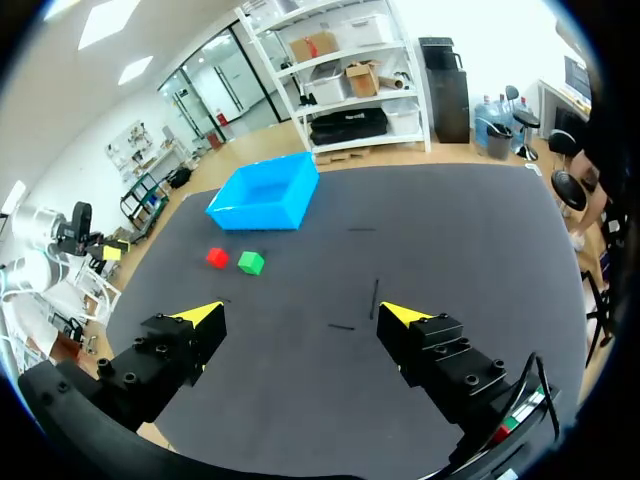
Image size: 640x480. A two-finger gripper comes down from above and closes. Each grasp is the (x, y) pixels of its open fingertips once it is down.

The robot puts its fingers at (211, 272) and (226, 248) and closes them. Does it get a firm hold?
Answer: Yes

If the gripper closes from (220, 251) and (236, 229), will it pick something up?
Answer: No

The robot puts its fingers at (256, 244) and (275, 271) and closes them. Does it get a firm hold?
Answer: No

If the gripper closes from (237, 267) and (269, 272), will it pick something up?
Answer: Yes

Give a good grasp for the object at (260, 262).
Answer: [[244, 282], [260, 250]]

